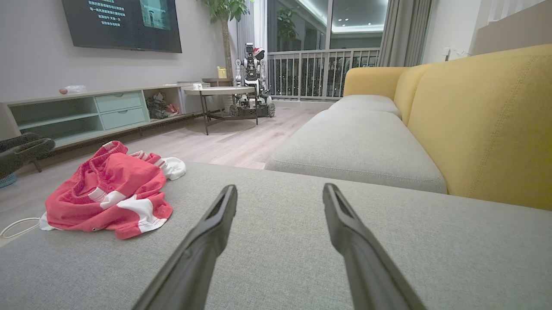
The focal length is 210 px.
1. I need to know which is nearer the camera, the spot at pixel x=374, y=187 or the spot at pixel x=350, y=103. Tell me briefly.
The spot at pixel x=374, y=187 is the nearer one.
2. Estimate how far from the lens the spot at pixel x=139, y=39 is. Answer in cm. Tell me briefly.
Maybe 226 centimeters.
3. Given 86 centimeters, is the garment nearer the camera than that? Write 'missing' for anything that's not in the picture.
Yes
